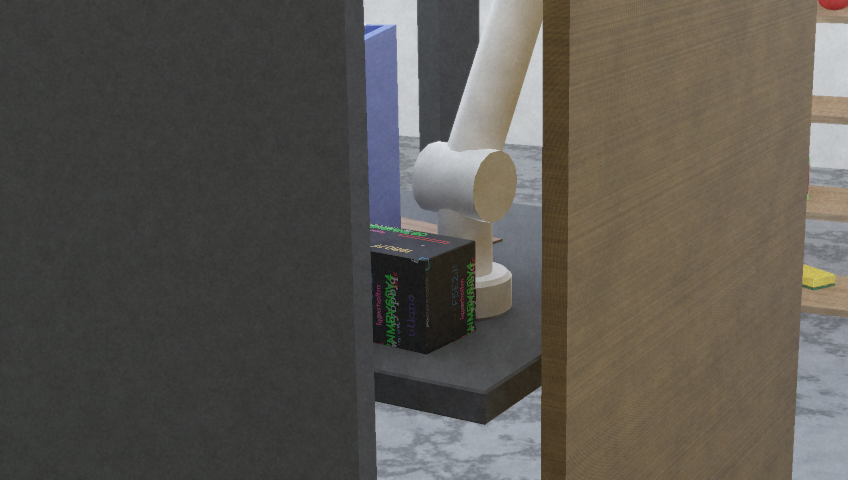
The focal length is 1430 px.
Distance of the surface at (425, 254) from the lens? Round it.
Answer:
It's roughly 114 cm from the lens.
As seen in the photo, which lies farther from the camera: the surface at (375, 132) or the surface at (427, 303)?
Answer:
the surface at (375, 132)
What is the depth value of the surface at (279, 366)? Round it.
Answer:
The depth is 92 cm.
